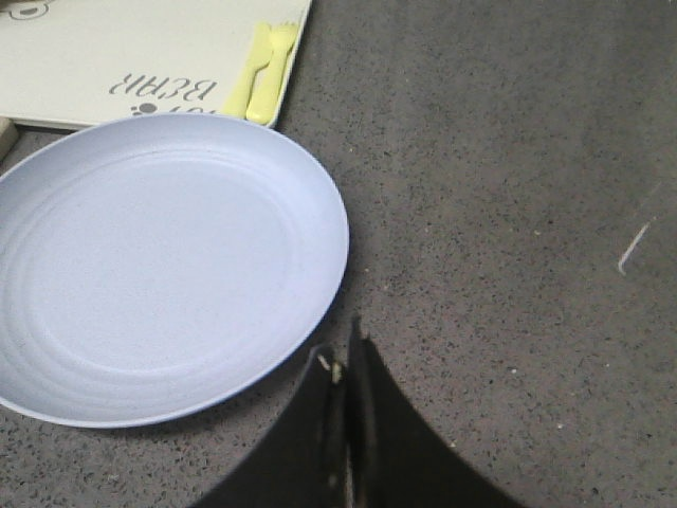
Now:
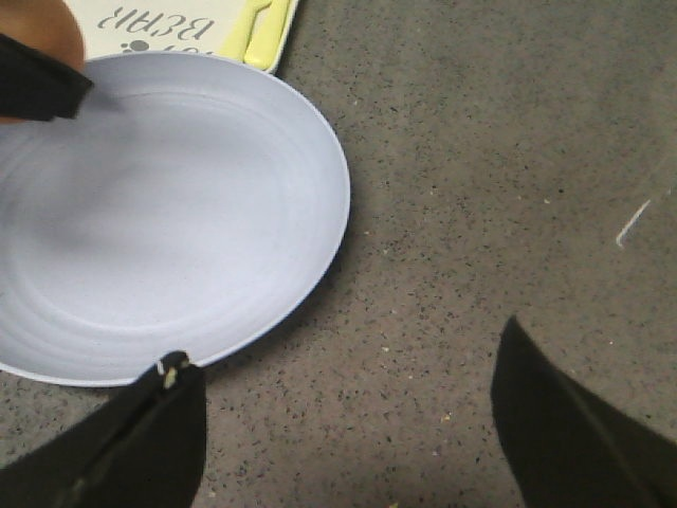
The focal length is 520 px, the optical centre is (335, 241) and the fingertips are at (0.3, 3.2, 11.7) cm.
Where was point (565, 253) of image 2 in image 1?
[558, 281]
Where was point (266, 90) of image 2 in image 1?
[266, 143]
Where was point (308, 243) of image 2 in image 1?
[311, 283]
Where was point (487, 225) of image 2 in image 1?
[481, 258]
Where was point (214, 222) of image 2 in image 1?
[221, 268]
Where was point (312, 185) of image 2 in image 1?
[313, 228]
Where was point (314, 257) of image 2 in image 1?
[317, 296]
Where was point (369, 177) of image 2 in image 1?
[367, 217]
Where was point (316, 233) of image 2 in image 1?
[318, 273]
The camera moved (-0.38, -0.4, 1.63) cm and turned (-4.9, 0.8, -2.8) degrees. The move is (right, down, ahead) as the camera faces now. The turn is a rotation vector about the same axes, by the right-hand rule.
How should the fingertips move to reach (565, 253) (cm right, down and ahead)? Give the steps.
Same point in image 1: (558, 281)
Lens distortion: small
Corrected for the turn = (558, 281) rotated by (4.9, -0.8, 2.8) degrees = (548, 247)
Disparity in x = 548 - 565 = -17 px
Pixels from centre = 548 - 335 = 213 px
Depth = (focal length × move right - pixels from centre × move ahead) / disparity = (520 × (-0.38) - 213 × 1.63) / (-17) = (-197.6 - 347.19) / (-17) = -544.79 / (-17) = 32.0 cm
Right of the camera = (x - centre x) × depth / focal length = (565 - 335) × 32.0 / 520 = 14.2 cm
Down from the camera = (y - centre y) × depth / focal length = (253 - 241) × 32.0 / 520 = 0.7 cm
From the fingertips = (right, down, depth) - fingertips = (14.2, 0.7, 32.0) - (0.3, 3.2, 11.7) = (13.9, -2.5, 20.3) cm
Between the fingers? no
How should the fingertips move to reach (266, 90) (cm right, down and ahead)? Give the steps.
Same point in image 1: (266, 143)
Lens distortion: small
Corrected for the turn = (266, 143) rotated by (4.9, -0.8, 2.8) degrees = (263, 92)
Disparity in x = 263 - 266 = -3 px, too small to triangulate
Depth by eye ≈ 33.8 cm
Right of the camera = (x - centre x) × depth / focal length = (266 - 335) × 33.8 / 520 = -4.5 cm
Down from the camera = (y - centre y) × depth / focal length = (90 - 241) × 33.8 / 520 = -9.8 cm
From the fingertips = (right, down, depth) - fingertips = (-4.5, -9.8, 33.8) - (0.3, 3.2, 11.7) = (-4.8, -13.0, 22.1) cm
Between the fingers? no
